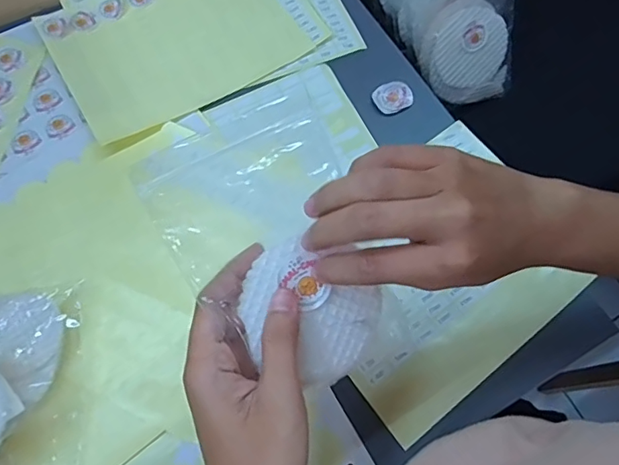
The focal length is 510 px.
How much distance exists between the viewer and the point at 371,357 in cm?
37.0

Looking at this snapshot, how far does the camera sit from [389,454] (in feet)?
1.15

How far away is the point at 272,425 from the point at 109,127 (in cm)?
30.4

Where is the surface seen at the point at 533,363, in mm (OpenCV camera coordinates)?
(162, 93, 379)

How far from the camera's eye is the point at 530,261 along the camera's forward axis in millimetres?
258

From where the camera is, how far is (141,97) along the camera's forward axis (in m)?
0.44

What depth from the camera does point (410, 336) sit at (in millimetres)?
377

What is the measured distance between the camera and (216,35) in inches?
18.40

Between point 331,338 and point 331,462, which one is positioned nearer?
point 331,338

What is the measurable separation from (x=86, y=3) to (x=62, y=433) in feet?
1.25

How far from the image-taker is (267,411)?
229 millimetres

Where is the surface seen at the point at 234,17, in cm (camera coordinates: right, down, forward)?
(-7.1, -20.6, 47.5)

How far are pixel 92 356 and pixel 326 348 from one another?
18.7 cm

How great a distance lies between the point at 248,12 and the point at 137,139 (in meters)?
0.17

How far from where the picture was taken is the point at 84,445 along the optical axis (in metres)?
0.34

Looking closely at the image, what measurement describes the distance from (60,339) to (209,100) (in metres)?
0.23

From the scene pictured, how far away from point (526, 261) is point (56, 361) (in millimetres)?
303

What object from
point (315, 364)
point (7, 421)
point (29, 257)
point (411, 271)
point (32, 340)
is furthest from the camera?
point (29, 257)

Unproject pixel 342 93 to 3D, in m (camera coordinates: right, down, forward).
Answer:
(0.029, -0.125, 0.448)

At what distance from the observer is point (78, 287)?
0.37 meters

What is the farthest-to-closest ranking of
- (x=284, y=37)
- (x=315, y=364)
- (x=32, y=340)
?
(x=284, y=37), (x=32, y=340), (x=315, y=364)

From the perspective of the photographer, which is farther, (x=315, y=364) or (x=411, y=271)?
(x=315, y=364)

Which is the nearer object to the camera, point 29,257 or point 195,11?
point 29,257
